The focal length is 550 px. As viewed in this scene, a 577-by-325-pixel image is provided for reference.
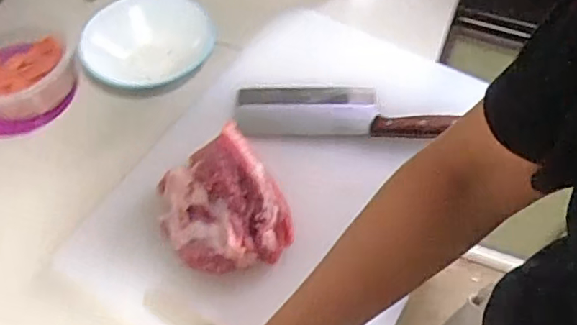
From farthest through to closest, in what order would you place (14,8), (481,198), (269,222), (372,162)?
(14,8) → (372,162) → (269,222) → (481,198)

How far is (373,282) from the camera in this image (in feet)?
1.309

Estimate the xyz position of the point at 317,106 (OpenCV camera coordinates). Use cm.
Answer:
(3.7, -7.2, 70.5)

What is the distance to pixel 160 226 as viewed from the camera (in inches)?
24.28

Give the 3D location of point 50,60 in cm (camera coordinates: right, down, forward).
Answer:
(-32.5, -14.0, 75.5)

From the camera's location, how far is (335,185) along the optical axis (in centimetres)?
67.9

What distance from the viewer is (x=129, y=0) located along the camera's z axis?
30.95 inches

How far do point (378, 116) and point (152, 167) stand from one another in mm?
288

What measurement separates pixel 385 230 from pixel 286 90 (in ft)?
1.247

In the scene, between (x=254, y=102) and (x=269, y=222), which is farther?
(x=254, y=102)

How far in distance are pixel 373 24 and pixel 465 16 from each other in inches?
6.59

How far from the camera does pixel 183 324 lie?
55.6 centimetres

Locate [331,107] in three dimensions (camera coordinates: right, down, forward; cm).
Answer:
(5.5, -7.0, 70.3)

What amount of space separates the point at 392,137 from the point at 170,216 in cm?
28.4

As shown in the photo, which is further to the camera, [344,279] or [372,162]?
[372,162]

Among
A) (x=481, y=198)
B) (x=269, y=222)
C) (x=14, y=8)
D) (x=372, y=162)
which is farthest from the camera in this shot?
(x=14, y=8)

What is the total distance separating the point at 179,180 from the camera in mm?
628

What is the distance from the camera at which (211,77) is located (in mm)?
802

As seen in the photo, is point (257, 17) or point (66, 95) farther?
point (257, 17)

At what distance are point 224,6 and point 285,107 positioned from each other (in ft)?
1.068

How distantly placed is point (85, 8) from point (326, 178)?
50.4cm

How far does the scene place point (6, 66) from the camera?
78.3cm

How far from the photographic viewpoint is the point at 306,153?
26.61 inches
